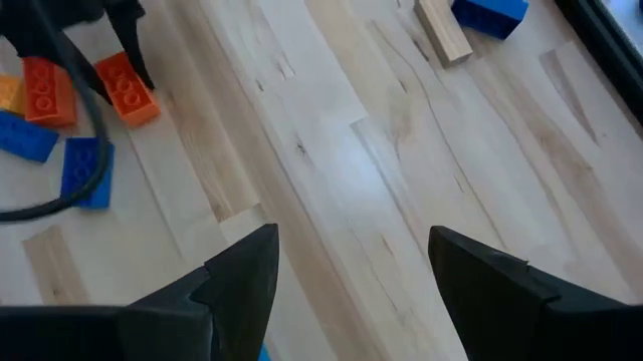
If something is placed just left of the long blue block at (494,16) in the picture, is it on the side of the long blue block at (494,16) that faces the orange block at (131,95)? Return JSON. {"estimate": "yes"}
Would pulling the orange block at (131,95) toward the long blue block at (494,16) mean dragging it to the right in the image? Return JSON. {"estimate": "yes"}
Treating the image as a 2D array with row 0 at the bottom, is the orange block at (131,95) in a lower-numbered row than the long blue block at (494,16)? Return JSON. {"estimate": "yes"}
